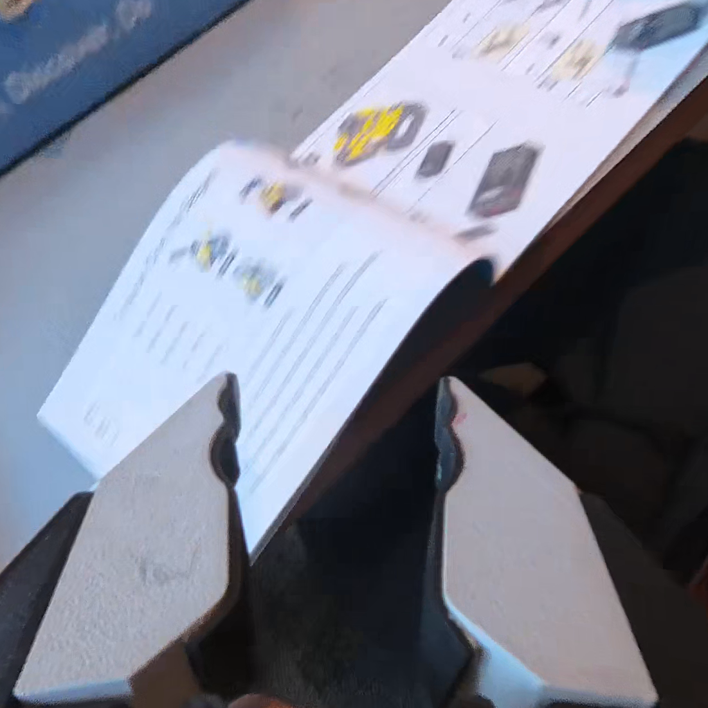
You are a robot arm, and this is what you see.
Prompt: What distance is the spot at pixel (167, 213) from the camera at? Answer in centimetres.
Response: 23.7 centimetres

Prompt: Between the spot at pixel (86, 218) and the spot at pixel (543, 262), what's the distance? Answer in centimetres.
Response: 23.2 centimetres

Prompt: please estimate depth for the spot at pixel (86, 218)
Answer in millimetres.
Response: 284 millimetres

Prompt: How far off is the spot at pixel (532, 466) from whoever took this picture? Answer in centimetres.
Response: 9.6 centimetres

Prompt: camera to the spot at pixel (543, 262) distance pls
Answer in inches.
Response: 9.6 inches

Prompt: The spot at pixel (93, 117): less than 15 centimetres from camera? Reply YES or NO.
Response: NO

